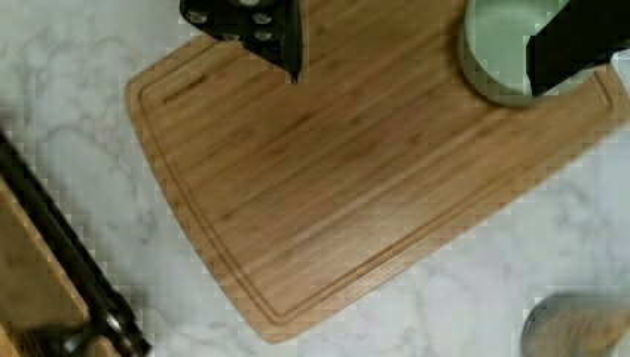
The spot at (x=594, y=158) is 0 mm above the countertop.
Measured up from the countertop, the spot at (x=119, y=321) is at 91 mm.
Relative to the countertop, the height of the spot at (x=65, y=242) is 88 mm.
